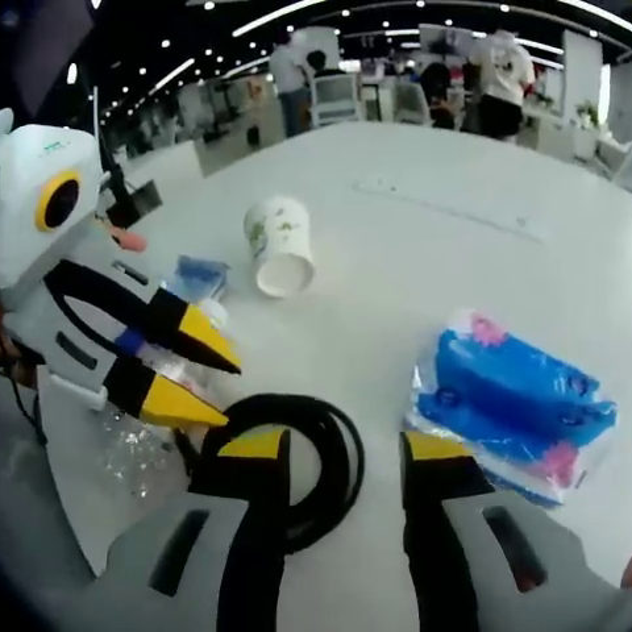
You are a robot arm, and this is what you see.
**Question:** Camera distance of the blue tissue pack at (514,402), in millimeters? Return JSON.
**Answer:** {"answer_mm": 135}

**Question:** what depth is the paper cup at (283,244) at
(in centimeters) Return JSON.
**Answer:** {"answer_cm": 23.1}

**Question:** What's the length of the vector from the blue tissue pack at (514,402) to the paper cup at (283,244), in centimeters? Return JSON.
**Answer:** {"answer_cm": 21.0}

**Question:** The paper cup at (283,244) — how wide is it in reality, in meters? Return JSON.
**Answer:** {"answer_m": 0.053}

